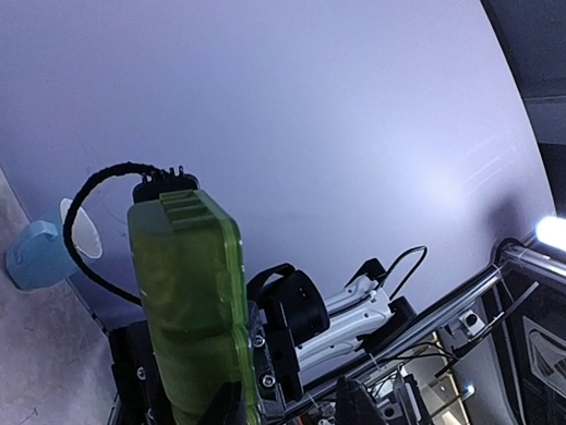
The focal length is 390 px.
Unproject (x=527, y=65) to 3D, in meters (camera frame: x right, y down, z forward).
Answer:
(1.998, -1.192, 2.557)

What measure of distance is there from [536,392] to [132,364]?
532.4 cm

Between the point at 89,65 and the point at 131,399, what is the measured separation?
1.804 ft

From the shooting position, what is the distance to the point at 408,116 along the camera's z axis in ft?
2.173

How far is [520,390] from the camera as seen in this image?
3912 mm

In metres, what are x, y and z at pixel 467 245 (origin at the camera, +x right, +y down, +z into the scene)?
(0.384, 0.070, 0.741)

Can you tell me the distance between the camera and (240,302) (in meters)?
0.089

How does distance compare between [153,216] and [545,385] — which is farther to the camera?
[545,385]

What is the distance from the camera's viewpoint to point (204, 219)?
0.087 m

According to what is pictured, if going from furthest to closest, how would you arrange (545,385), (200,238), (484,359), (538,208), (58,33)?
(484,359), (545,385), (538,208), (58,33), (200,238)

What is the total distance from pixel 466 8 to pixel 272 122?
1.553ft

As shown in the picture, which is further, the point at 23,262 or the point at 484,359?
the point at 484,359

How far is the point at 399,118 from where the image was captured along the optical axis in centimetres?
66.0

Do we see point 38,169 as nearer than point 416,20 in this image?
Yes

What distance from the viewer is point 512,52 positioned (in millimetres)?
2644

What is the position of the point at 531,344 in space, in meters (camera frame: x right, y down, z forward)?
(2.683, 1.446, 3.405)

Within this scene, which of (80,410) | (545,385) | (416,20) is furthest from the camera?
(545,385)

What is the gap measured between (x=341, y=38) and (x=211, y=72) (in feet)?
0.758

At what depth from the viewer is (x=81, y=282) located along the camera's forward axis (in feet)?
1.890

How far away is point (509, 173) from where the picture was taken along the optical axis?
0.732 metres

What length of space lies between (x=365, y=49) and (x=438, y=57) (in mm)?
155

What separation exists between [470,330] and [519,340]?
3951mm

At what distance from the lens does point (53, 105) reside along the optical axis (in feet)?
1.782
